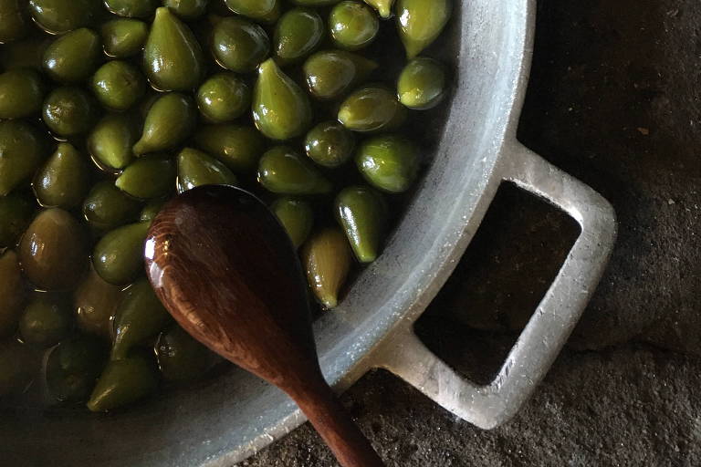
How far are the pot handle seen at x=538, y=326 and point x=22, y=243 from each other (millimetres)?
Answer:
318 millimetres.
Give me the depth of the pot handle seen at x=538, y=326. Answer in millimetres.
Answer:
556 millimetres.
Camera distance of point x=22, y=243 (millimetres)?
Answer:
641 millimetres.
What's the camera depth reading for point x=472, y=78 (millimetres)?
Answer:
637 millimetres.
